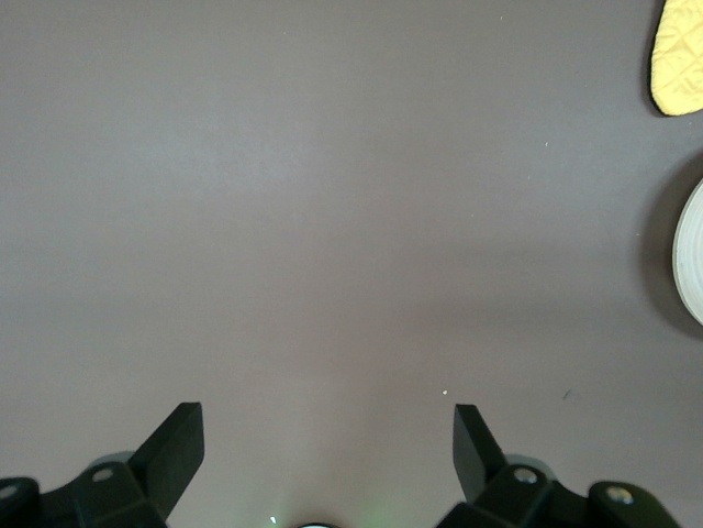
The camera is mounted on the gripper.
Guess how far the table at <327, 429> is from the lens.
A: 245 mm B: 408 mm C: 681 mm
C
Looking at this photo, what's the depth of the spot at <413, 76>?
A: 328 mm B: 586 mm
B
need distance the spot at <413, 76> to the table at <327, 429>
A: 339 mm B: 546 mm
B
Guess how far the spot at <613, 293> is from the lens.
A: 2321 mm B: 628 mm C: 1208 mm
B
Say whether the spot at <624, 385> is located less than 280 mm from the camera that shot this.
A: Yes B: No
B
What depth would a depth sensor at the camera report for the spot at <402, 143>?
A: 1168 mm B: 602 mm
B
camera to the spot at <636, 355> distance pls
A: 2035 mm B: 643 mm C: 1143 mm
B
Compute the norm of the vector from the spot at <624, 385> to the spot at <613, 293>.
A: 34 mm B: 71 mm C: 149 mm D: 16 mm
C
